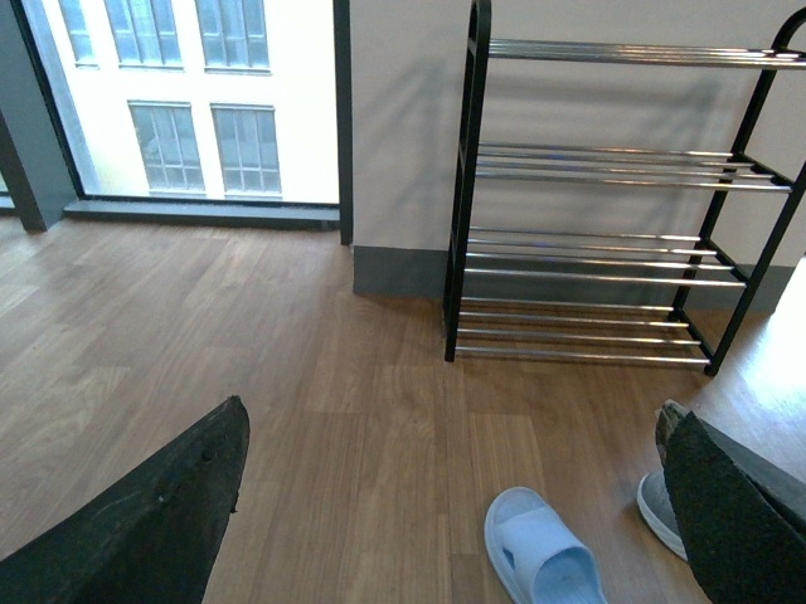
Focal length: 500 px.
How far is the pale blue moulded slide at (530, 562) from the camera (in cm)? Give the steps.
Physical span ≈ 9.6 cm
Edges: (501, 581), (574, 535)
Apparent span = sqrt((574 - 501)^2 + (581 - 535)^2) = 86 px
Distance from the camera = focal length * physical span / apparent span = 500 * 9.6 / 86 = 55.8 cm
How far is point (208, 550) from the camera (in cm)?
8.5
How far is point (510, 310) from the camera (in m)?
1.067
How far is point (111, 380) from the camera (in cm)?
84.9
